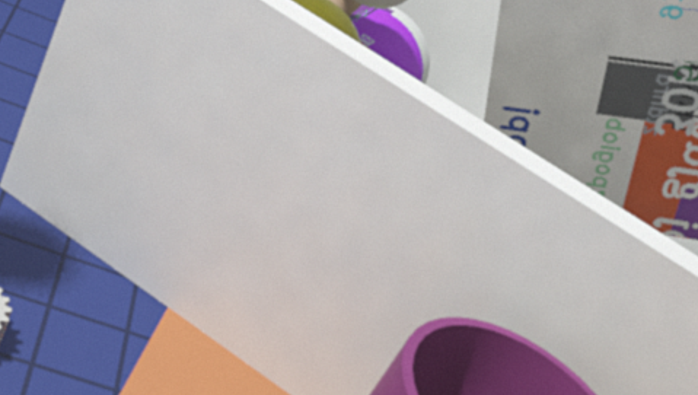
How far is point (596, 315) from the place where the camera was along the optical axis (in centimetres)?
31.1

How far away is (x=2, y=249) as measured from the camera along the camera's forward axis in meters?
0.351

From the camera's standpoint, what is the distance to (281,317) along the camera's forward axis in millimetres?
352

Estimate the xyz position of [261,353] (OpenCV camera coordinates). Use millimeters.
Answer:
(-31, 55, 360)

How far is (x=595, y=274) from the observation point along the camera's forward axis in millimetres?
306

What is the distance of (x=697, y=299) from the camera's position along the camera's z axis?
29.8cm

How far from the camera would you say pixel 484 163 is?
0.306m

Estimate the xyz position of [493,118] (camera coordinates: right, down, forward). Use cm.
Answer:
(5.2, -2.9, 37.8)

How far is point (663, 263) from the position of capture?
0.977 ft

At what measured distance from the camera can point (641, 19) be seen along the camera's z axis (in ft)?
1.126

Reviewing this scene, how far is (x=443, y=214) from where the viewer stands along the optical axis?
0.316 m
